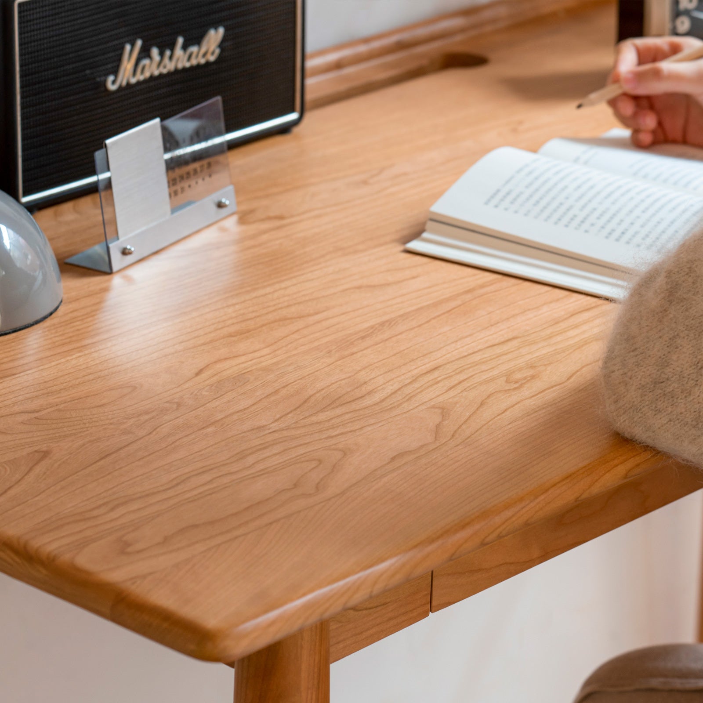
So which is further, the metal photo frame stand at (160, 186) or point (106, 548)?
metal photo frame stand at (160, 186)
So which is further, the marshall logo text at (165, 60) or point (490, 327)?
marshall logo text at (165, 60)
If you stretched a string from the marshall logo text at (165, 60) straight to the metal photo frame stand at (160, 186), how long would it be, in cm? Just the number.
15.7
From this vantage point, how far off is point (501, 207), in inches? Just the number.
46.8
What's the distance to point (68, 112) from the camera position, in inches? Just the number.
48.1
